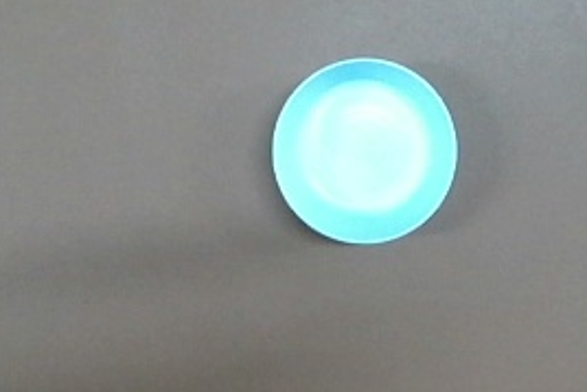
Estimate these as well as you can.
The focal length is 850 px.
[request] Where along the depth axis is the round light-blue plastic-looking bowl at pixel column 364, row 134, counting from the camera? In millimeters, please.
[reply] Somewhere near 584 millimeters.
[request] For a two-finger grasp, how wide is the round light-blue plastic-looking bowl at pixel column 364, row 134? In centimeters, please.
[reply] That'd be about 12.3 centimeters.
